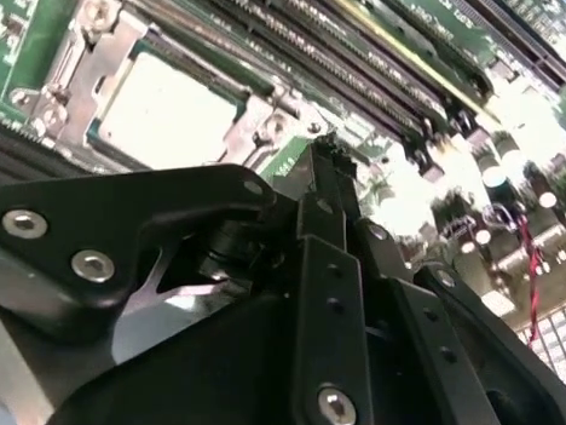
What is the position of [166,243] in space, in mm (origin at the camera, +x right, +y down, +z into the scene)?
(-23, 6, 95)

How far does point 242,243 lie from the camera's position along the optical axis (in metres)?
0.109

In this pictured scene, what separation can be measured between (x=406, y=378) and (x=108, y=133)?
14.0 cm

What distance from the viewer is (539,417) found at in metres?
0.087

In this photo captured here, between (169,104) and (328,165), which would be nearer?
(328,165)

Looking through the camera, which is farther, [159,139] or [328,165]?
[159,139]

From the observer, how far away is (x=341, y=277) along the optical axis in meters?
0.092

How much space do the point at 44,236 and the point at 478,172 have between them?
0.545 ft

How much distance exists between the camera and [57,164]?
0.196 metres

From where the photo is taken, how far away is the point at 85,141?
182mm

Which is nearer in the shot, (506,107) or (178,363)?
(178,363)

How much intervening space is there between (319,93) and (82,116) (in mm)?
87

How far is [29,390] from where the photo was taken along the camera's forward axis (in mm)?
66

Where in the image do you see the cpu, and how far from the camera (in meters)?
(169, 110), 0.169 meters

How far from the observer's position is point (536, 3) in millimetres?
146

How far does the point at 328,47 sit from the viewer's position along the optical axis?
156mm

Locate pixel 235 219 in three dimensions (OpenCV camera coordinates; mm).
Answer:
(-10, 2, 105)
